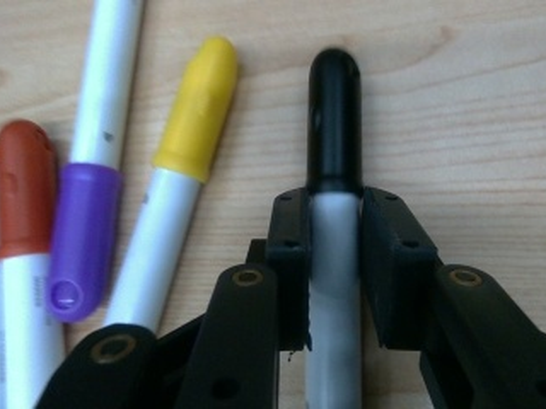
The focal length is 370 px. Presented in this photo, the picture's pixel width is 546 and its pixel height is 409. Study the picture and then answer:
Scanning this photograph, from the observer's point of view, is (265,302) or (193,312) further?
(193,312)

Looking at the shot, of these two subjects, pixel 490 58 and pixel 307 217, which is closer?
pixel 307 217

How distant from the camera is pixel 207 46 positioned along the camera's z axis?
0.386 ft

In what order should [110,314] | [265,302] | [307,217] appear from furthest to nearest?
[110,314], [307,217], [265,302]

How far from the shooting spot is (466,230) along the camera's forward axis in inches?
4.15

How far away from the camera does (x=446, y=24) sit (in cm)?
11.9

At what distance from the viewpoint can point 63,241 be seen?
0.374 ft

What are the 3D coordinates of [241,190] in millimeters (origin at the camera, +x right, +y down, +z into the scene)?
(-10, -5, 122)

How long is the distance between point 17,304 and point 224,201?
0.222ft

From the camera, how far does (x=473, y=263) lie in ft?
0.340

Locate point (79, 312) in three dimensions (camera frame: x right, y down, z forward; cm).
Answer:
(-5.7, 3.2, 11.4)

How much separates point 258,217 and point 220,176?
1.9 centimetres

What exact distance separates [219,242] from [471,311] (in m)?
0.079

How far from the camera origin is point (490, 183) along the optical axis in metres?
0.107

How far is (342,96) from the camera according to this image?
93 millimetres

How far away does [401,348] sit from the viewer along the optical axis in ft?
0.252

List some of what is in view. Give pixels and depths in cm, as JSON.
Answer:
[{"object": "purple-capped marker", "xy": [98, 120], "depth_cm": 12.3}, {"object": "yellow marker", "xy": [185, 162], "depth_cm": 11.2}, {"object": "black-capped marker", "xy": [333, 212], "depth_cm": 9.0}]

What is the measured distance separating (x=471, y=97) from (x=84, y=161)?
0.123 meters
